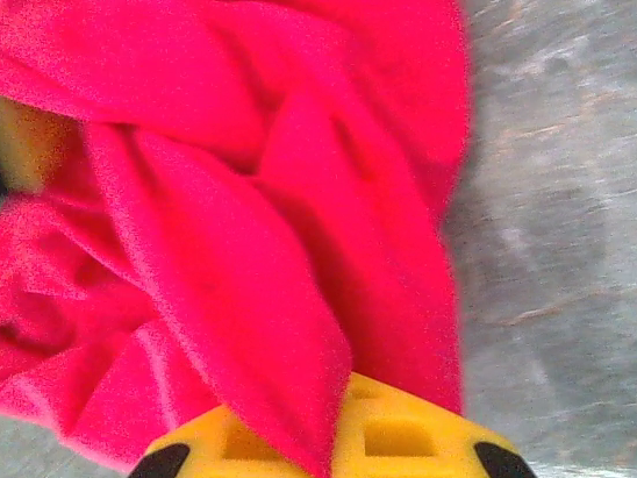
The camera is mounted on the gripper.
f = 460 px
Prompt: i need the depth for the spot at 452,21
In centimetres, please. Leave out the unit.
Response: 17.5

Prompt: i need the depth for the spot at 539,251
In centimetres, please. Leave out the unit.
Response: 17.3

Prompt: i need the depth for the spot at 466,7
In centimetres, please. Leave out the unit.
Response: 18.2

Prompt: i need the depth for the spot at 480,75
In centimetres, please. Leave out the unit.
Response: 18.0

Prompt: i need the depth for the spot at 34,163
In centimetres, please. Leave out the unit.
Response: 15.0

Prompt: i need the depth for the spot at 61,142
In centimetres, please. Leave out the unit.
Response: 15.7

